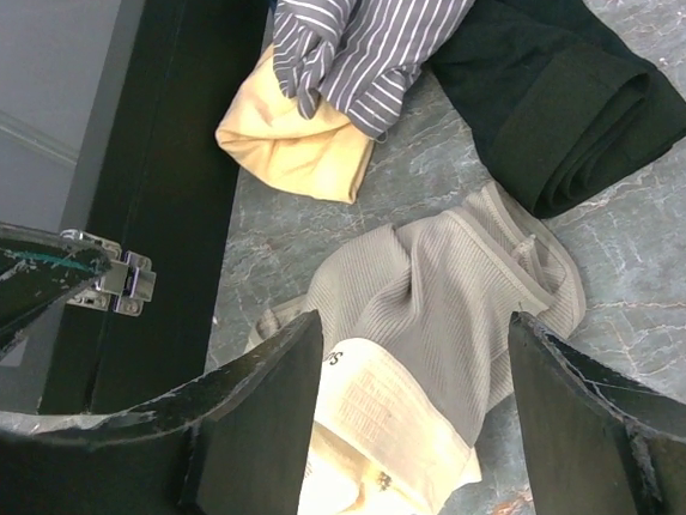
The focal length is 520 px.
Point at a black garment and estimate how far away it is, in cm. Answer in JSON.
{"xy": [576, 113], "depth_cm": 24.6}
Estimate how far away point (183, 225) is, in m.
0.29
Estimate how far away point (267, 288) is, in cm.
31.7
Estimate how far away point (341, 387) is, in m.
0.18
